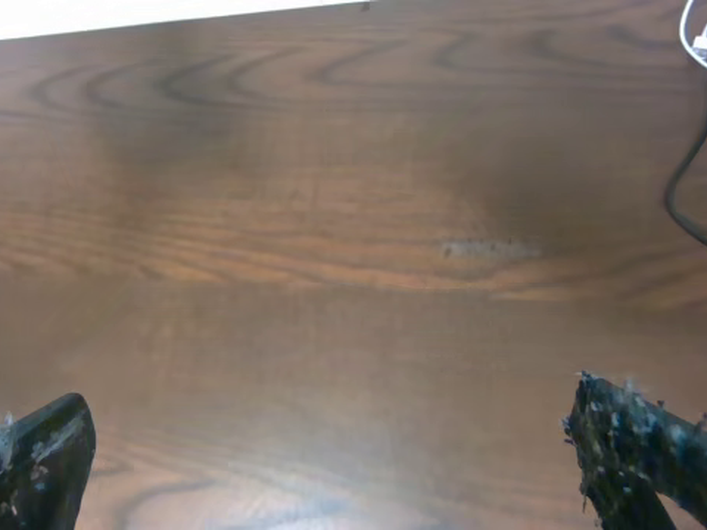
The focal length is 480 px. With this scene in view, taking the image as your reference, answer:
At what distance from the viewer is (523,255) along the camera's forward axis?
1.399ft

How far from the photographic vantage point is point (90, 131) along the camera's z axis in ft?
1.85

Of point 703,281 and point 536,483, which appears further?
point 703,281

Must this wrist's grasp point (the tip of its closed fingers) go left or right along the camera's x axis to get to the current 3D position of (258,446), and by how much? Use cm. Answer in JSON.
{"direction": "left", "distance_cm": 7.5}

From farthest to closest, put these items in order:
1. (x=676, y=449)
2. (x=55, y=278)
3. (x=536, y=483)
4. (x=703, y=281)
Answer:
(x=55, y=278) > (x=703, y=281) > (x=536, y=483) > (x=676, y=449)

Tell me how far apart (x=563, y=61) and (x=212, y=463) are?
50.5 centimetres

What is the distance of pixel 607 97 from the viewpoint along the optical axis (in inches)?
18.28

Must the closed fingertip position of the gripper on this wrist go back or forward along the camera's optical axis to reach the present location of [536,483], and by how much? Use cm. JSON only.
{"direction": "forward", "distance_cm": 27.2}

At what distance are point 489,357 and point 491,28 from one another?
34.6 centimetres

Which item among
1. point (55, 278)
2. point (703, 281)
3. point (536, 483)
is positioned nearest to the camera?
point (536, 483)

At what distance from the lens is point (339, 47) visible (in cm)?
54.1

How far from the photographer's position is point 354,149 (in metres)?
0.49

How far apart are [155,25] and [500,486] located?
0.65m

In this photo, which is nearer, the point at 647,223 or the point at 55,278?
the point at 647,223

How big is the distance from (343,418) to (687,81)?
0.43 m

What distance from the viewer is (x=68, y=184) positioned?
54.2cm

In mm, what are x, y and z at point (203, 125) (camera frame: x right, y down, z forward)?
(-172, -160, 537)

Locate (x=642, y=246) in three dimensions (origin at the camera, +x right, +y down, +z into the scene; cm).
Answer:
(23.9, -1.5, 41.3)

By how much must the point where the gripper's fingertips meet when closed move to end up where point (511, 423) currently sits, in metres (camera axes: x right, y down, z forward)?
(0.130, 0.089, 0.289)

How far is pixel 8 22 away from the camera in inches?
24.84

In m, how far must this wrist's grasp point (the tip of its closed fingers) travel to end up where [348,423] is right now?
0.32

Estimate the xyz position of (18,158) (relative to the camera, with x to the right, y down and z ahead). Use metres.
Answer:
(-0.425, -0.136, 0.572)

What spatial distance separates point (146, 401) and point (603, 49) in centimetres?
55.7

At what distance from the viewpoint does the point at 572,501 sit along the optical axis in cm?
36.0

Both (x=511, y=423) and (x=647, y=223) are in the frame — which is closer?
(x=511, y=423)

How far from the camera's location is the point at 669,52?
0.47m

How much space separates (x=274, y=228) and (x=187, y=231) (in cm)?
9.7
